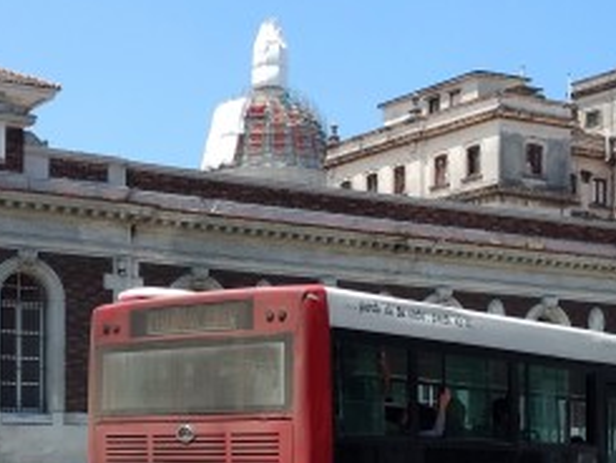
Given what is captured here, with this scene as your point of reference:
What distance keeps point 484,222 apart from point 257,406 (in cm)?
3142

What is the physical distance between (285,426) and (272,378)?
0.45 m

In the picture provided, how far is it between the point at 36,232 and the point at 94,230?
151cm

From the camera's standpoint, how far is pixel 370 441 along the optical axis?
14.3m

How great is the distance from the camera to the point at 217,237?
128 ft

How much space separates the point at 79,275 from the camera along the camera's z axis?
36.6m

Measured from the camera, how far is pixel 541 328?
16.7 m

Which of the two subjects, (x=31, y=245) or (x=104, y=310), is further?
(x=31, y=245)

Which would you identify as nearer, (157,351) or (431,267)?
(157,351)

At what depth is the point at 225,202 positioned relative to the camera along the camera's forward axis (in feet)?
128

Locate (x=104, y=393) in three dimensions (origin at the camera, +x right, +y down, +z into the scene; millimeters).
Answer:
(-1898, 1510, 15390)

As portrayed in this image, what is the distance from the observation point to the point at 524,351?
1626 cm

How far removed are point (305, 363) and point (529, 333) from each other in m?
3.41

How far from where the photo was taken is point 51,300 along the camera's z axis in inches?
1425

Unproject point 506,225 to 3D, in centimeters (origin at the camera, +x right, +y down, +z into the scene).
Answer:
(537, -16, 4549)

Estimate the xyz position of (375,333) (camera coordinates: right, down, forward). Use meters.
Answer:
(0.59, 0.89, 14.48)

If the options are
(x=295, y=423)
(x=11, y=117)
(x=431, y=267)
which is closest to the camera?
(x=295, y=423)

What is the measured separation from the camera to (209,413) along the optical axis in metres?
14.4

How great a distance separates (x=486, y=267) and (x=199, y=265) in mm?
9214

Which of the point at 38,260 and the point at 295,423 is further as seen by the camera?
the point at 38,260

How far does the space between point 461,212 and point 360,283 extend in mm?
4322

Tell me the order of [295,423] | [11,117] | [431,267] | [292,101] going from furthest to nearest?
[292,101]
[431,267]
[11,117]
[295,423]

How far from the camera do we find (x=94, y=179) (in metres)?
37.2
